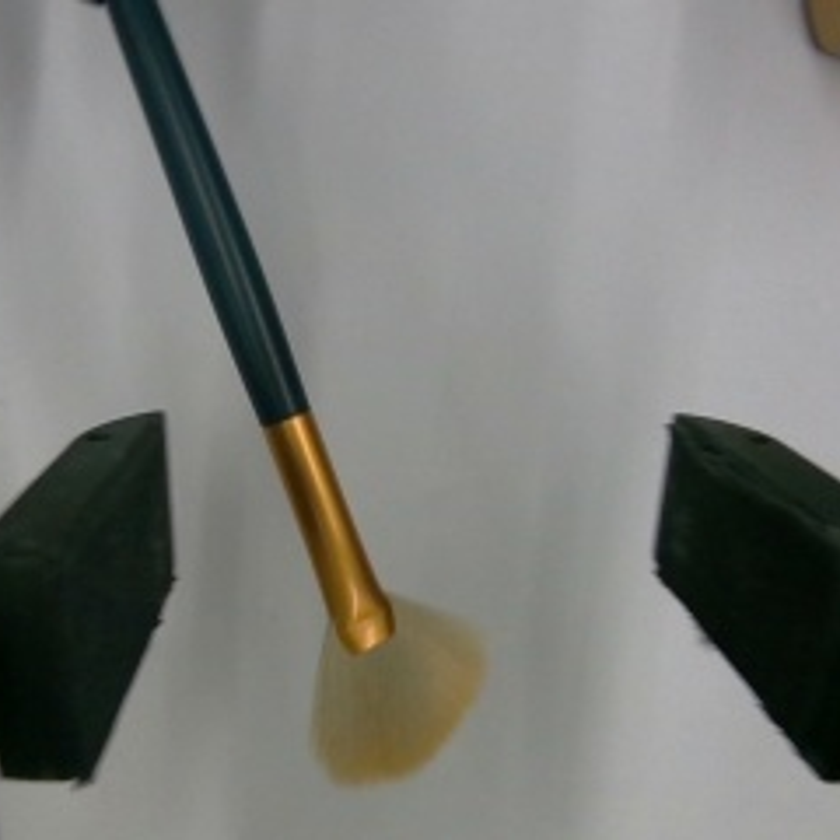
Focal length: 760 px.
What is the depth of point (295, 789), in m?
0.166
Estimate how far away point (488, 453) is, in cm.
17.3
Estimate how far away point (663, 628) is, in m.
0.191
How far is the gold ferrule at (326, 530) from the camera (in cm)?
10.5
